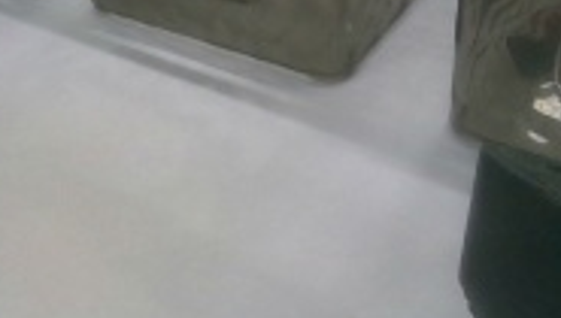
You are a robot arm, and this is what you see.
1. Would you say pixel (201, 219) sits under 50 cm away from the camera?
yes
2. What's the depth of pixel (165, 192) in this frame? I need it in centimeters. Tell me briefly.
Pixel (165, 192) sits 24.4 cm from the camera.
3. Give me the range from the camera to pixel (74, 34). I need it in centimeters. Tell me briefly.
The z-distance from the camera to pixel (74, 34) is 32.4 cm.
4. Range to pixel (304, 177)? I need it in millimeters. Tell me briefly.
Pixel (304, 177) is at a depth of 244 mm.
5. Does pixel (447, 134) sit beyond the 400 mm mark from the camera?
no
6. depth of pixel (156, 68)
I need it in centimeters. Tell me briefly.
The range from the camera to pixel (156, 68) is 29.8 cm.
